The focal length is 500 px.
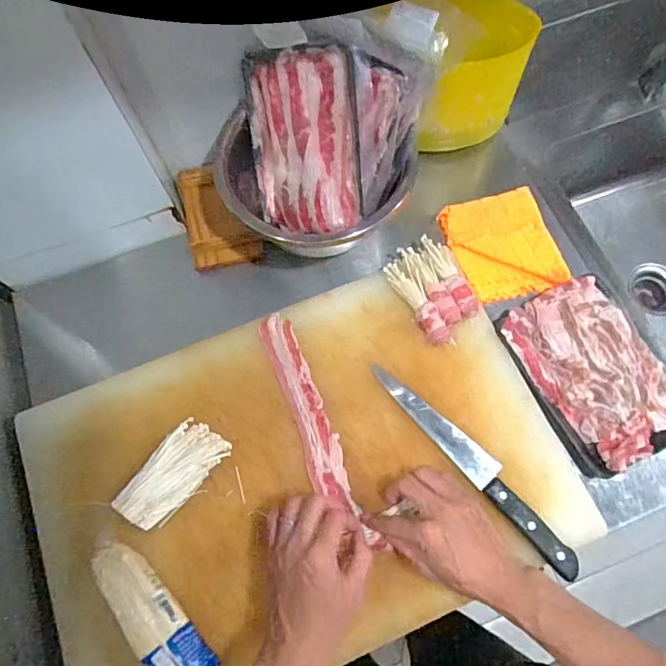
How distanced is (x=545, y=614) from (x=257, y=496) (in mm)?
309

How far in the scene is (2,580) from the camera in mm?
510

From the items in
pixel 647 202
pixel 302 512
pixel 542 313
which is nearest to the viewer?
pixel 302 512

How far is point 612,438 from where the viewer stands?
0.587 meters

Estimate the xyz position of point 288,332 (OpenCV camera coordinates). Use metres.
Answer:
(-0.057, -0.001, 0.637)

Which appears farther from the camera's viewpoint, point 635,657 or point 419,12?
point 419,12

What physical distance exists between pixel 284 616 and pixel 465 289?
1.365 feet

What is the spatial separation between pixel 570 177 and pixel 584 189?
0.154ft

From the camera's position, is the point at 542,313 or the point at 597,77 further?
the point at 597,77

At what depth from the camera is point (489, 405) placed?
60.3 centimetres

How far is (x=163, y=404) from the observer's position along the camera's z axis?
1.977ft

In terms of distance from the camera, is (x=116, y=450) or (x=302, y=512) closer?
(x=302, y=512)

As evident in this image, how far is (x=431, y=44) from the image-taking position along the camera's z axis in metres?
0.557

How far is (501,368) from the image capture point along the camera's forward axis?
610mm

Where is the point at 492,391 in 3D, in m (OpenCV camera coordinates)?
(0.194, 0.071, 0.605)

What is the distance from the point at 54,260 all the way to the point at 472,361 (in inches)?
21.94

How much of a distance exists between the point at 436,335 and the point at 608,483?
0.262 meters

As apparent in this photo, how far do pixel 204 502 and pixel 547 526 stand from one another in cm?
37.9

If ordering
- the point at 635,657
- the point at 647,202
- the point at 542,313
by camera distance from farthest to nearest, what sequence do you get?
the point at 647,202 → the point at 542,313 → the point at 635,657

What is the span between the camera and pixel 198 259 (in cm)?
69.1

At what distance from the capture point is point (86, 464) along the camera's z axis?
568 millimetres

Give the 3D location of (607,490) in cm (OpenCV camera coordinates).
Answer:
(31.9, 18.3, 58.1)

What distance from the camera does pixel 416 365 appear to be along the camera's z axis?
2.043 ft
